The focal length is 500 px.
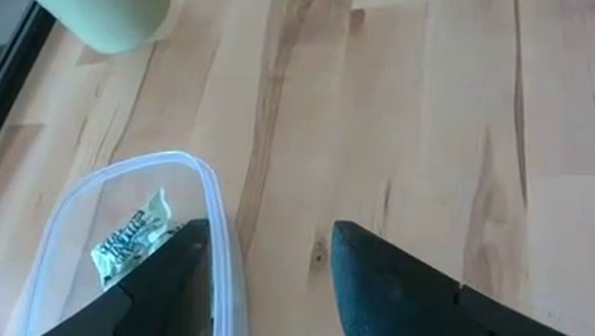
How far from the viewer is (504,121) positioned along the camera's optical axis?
24.0 centimetres

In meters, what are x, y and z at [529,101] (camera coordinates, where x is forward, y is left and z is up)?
(0.241, -0.103, 0.030)

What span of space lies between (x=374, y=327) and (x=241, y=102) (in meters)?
0.226

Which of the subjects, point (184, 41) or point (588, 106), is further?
point (184, 41)

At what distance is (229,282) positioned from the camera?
0.643ft

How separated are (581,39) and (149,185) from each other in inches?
9.16

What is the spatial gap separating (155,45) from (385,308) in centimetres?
31.5

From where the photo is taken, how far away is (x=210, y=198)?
21.5 centimetres

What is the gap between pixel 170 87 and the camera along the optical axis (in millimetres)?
325

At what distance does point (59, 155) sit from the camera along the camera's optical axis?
32.9 centimetres

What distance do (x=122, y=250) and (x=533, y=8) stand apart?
237 mm

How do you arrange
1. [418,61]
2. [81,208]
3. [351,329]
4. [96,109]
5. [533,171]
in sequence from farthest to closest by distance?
[96,109], [81,208], [418,61], [533,171], [351,329]

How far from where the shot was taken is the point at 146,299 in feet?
0.223

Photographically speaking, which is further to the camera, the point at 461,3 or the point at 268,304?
the point at 461,3

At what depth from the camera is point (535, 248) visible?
210 mm

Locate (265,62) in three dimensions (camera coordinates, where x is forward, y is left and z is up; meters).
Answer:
(0.308, 0.021, 0.065)

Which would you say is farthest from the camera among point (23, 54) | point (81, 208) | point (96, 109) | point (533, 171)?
point (23, 54)

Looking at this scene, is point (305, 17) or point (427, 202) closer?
point (427, 202)

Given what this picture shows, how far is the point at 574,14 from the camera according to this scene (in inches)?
10.06

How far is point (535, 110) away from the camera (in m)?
0.238

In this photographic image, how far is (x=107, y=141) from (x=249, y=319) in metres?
0.162

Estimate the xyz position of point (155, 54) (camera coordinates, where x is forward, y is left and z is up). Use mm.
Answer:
(347, 102, 81)

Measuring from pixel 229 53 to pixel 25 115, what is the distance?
0.176 m
